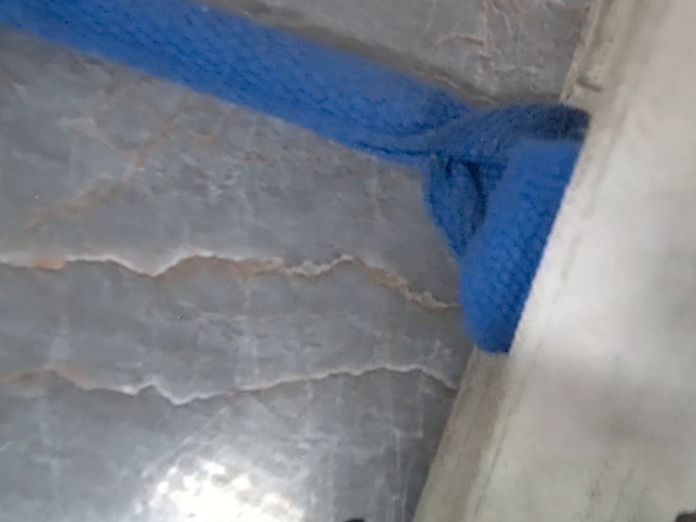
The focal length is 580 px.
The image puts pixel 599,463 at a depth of 0.098 meters.
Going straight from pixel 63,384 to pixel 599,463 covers 0.095 meters.
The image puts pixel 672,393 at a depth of 0.095 meters.
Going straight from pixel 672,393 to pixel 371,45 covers 0.081 meters.
